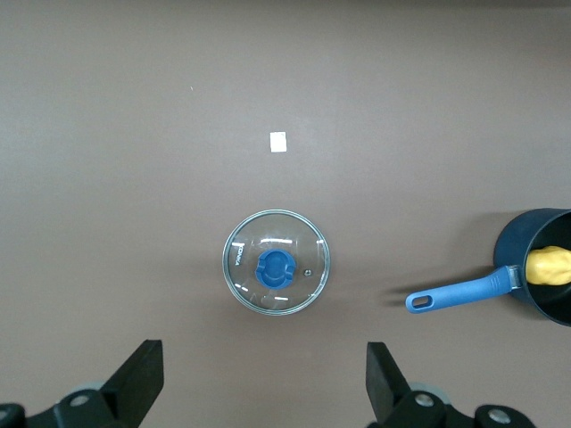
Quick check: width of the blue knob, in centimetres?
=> 5.5 cm
